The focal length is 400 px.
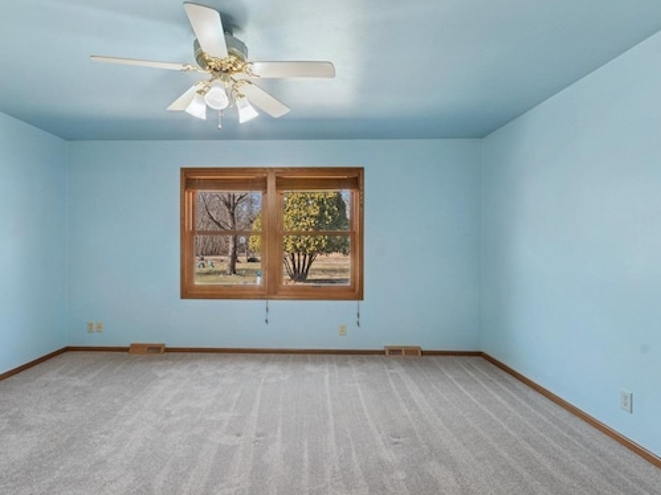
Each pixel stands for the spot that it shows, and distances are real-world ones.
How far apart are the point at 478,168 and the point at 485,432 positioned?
9.63 ft

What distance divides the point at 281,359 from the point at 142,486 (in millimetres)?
2355

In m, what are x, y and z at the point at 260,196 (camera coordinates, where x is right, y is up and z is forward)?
(-0.84, 0.60, 4.66)

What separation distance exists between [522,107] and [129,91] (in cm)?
328

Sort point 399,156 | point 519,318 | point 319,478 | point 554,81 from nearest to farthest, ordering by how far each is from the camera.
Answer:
point 319,478
point 554,81
point 519,318
point 399,156

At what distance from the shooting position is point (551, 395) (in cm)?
341

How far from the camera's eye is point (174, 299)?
4496 mm

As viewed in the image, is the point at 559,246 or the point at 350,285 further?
the point at 350,285

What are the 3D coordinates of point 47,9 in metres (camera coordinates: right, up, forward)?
(-1.41, 1.18, 1.85)

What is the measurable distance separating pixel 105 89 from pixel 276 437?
2.80 metres

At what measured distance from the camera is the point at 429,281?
4676mm

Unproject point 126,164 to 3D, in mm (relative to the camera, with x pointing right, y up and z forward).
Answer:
(-2383, 966, 4462)

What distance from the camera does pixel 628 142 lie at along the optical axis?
265 cm

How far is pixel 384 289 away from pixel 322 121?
2.00 meters

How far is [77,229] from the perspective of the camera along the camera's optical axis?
4447mm

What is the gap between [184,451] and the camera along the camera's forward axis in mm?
2365

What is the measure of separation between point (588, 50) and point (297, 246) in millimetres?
3155

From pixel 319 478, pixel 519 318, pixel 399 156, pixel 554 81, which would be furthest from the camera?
pixel 399 156

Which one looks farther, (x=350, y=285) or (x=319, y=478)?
(x=350, y=285)

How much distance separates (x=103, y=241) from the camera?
14.6 feet

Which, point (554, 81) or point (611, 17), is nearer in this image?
point (611, 17)

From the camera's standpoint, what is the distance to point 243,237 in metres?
4.70

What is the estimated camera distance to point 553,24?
221cm
